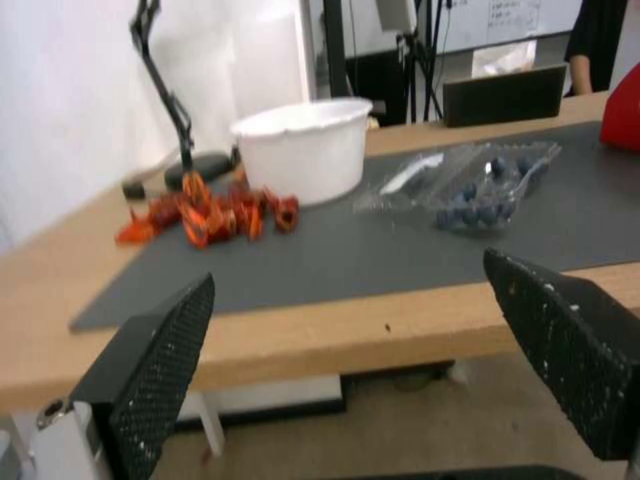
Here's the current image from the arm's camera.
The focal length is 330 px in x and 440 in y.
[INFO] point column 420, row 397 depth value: 1179 mm
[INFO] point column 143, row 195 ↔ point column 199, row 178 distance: 133 mm
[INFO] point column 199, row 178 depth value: 615 mm
